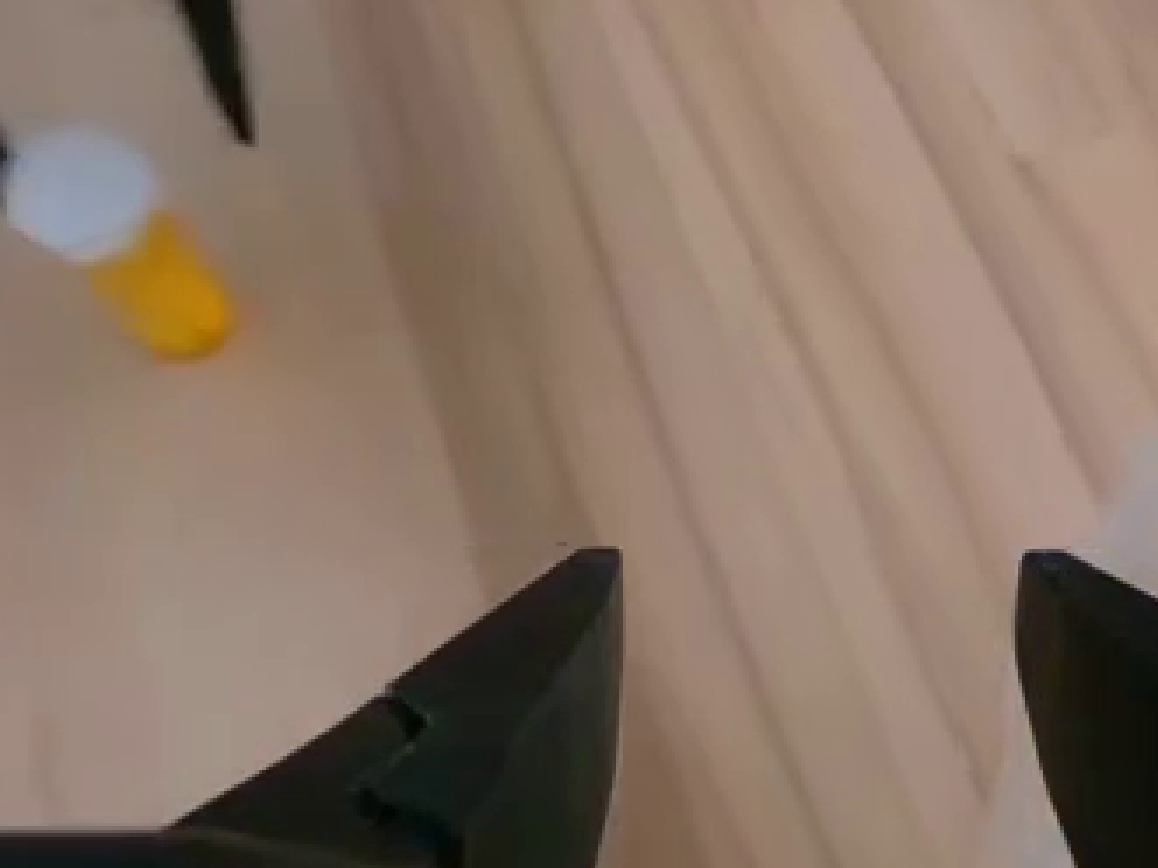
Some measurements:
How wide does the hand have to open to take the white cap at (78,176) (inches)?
1.1in
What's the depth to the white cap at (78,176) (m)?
0.221m
